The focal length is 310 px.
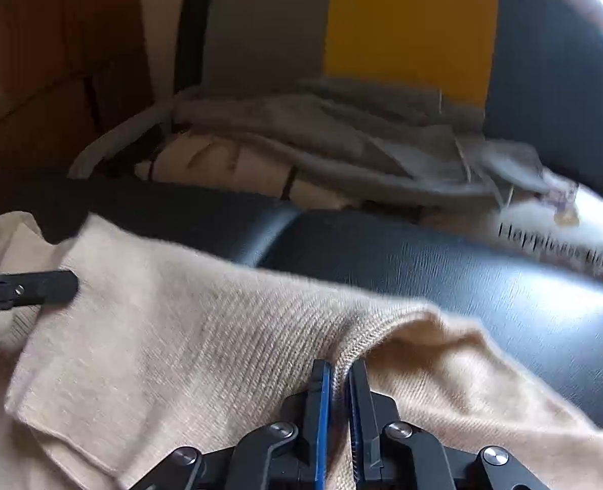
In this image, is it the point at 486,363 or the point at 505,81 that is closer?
the point at 486,363

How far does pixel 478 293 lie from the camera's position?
0.611ft

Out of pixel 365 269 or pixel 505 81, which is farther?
pixel 505 81

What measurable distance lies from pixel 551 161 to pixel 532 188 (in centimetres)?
22.0

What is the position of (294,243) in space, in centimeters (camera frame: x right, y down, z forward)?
(-0.5, -0.1, 23.4)

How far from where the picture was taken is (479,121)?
20.92 inches

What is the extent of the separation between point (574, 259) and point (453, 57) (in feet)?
1.561

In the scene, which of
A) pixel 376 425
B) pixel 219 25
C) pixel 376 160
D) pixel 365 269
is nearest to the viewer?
pixel 376 425

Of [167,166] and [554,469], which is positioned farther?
[167,166]

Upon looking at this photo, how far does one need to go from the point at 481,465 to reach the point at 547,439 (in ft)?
0.341

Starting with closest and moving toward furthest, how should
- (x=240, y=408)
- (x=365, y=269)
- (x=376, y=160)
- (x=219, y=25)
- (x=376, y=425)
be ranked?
(x=376, y=425), (x=240, y=408), (x=365, y=269), (x=376, y=160), (x=219, y=25)

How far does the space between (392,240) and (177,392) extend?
180 mm

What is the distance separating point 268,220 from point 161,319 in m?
0.125

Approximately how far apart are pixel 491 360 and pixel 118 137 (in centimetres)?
79.2

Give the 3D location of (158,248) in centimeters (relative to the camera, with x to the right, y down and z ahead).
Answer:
(-10.6, 0.0, 21.3)

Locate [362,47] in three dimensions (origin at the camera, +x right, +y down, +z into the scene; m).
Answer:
(0.123, -0.453, 0.592)

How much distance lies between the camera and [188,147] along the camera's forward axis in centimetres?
60.2

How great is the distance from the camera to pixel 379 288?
0.196m

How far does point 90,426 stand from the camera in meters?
0.111

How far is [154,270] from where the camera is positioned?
19.1 cm

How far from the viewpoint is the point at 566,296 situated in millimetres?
175

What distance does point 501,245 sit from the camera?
1.357 feet

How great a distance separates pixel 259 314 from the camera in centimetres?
15.7
